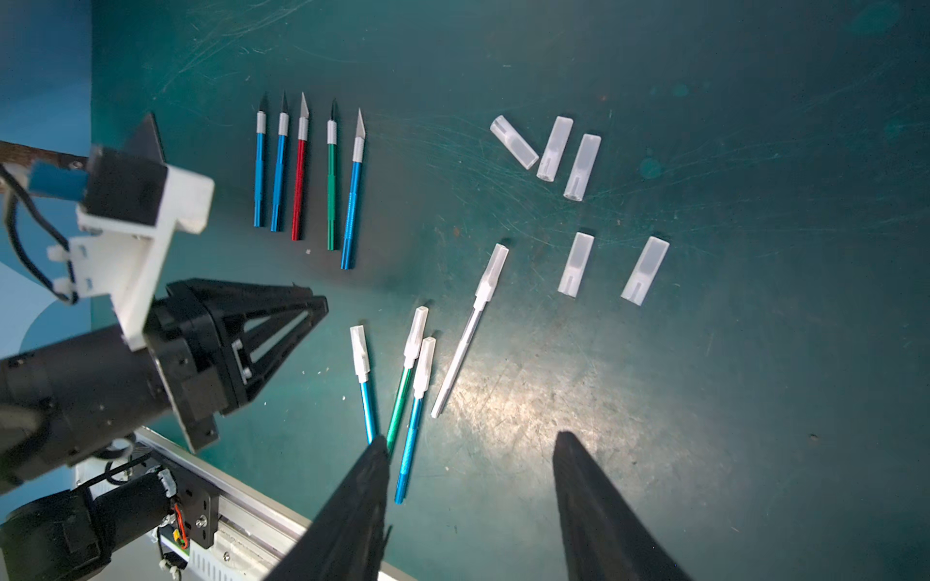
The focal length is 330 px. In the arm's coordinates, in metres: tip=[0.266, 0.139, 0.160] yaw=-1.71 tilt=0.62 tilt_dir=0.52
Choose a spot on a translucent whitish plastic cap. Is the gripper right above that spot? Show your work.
Translucent whitish plastic cap: pixel (573, 273)
Spot straight below the gripper: (552, 352)
Offset right in the picture ≈ 0.015 m
Offset up in the picture ≈ 0.053 m
Picture right, in the arm's axes = (cos(yaw), sin(yaw)) = (cos(-1.71), sin(-1.71)) = (-0.139, -0.990)
Picture up, in the arm's axes = (-sin(yaw), cos(yaw)) = (0.990, -0.139)
Move = offset right × picture right + offset up × picture up = 0.015 × (-0.139, -0.990) + 0.053 × (0.990, -0.139) = (0.050, -0.022) m
New position = tip + move = (0.266, 0.139) + (0.050, -0.022) = (0.316, 0.117) m
Length of the move = √(0.050² + (-0.022)²) = 0.055 m
Lined up (within 0.02 m)? 0.055 ≥ 0.02, so no
